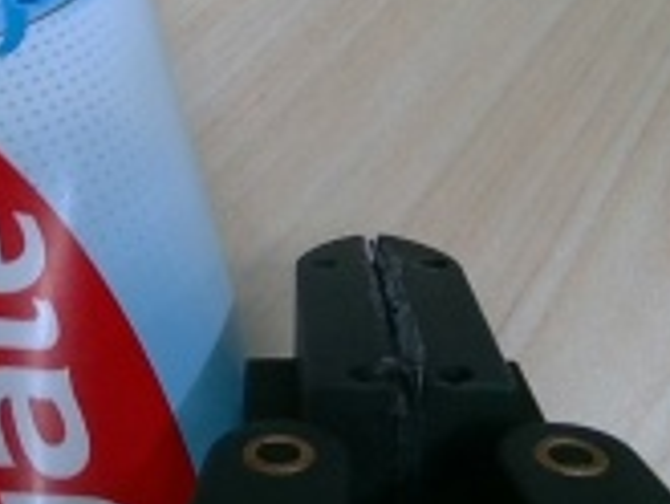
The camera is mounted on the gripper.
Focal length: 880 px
The surface at (168, 233) lies at roughly 0.107 m from the camera.
Of the two, the surface at (103, 233) and the surface at (631, 315), the one nearest the camera is the surface at (103, 233).
The photo places the surface at (164, 172) at a depth of 0.110 m.
Seen from the camera, the surface at (168, 123) lies at a depth of 0.114 m.
